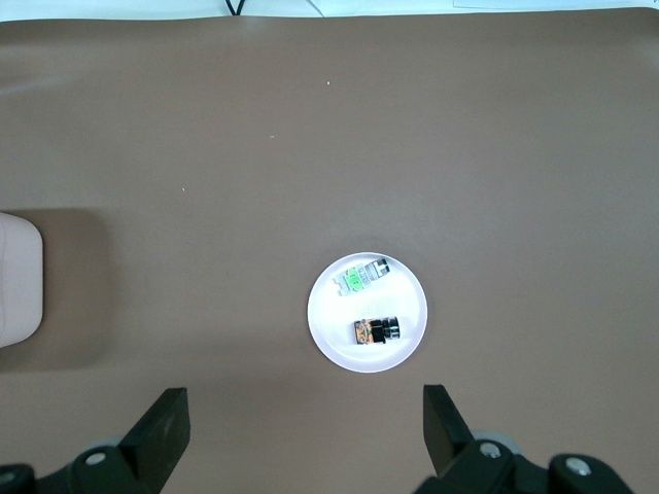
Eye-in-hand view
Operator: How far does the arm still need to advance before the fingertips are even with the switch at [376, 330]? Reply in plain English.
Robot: The approach depth from the fingertips to the switch at [376, 330] is about 42.6 centimeters.
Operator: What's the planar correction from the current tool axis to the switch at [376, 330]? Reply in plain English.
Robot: In the tool frame, pointing the fingers straight at the switch at [376, 330] calls for a shift of 8.2 centimeters right and 11.4 centimeters down.
